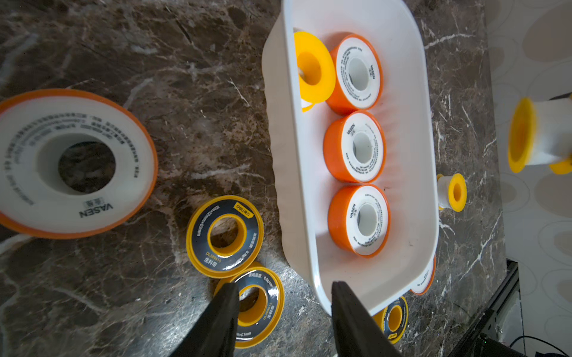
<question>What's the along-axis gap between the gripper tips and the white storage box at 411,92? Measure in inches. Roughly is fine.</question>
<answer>6 in or so.</answer>
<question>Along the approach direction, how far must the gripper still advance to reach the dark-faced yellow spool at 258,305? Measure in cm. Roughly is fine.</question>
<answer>4 cm along the approach axis.</answer>
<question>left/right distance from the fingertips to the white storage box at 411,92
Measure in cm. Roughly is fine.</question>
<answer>13 cm to the right, approximately.</answer>
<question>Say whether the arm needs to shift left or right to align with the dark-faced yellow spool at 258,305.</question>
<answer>left</answer>
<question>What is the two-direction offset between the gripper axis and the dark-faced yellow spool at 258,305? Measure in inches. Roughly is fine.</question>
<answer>The gripper should go 1 in to the left and 3 in down.</answer>
